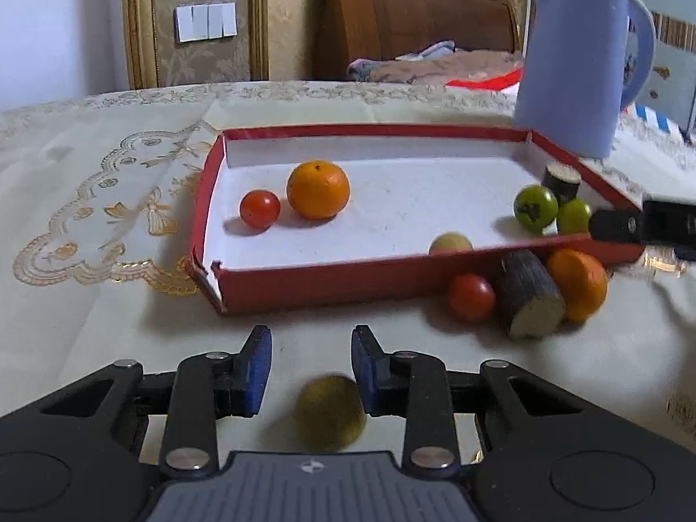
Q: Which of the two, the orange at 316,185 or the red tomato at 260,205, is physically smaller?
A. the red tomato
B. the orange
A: A.
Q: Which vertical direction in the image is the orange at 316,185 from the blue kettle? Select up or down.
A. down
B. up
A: A.
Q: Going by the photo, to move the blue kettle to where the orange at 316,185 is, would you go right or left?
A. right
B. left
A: B.
